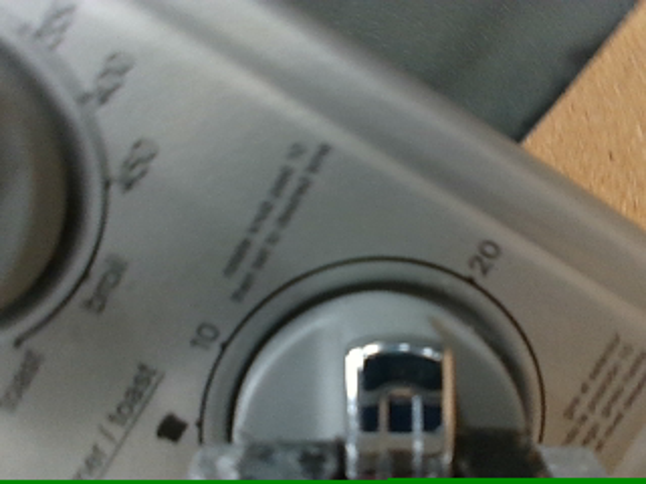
Determine the distance from the chrome timer knob at pixel (404,394) to the panel at pixel (344,182).
approx 0.024 meters
How much distance lies between point (614,37) and point (620,353), point to point?
roughly 0.266 meters
camera to point (400,17) distance pls
The camera is 0.316 meters from point (400,17).
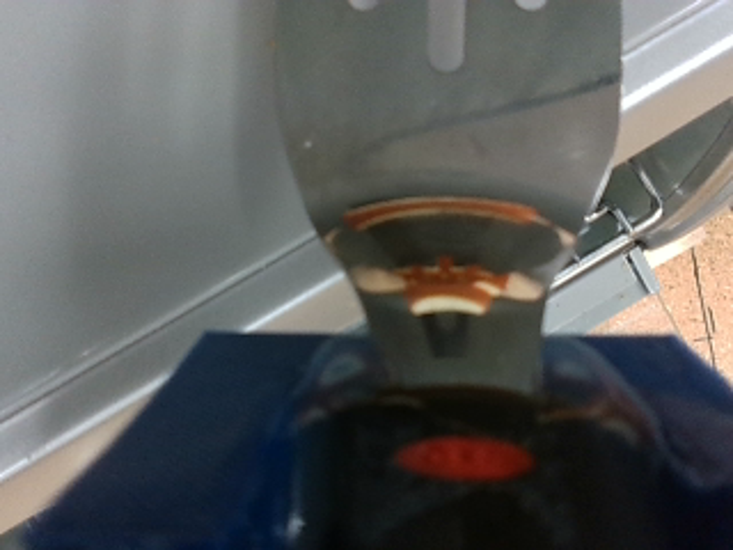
Determine the distance from the oven roof at pixel (138,207) to point (111,108).
approx 0.019 meters
How much distance lies between point (177,134) and point (619,303), point to point?
roughly 0.232 meters
camera to point (111,108) distance pls
The camera is 0.127 meters from point (111,108).
